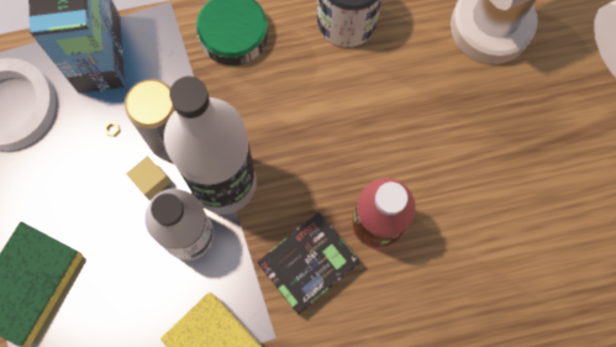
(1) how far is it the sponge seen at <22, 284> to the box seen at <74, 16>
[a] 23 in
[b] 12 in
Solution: [b]
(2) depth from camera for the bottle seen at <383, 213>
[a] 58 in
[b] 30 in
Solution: [b]
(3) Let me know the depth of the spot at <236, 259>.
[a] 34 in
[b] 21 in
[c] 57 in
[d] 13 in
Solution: [a]
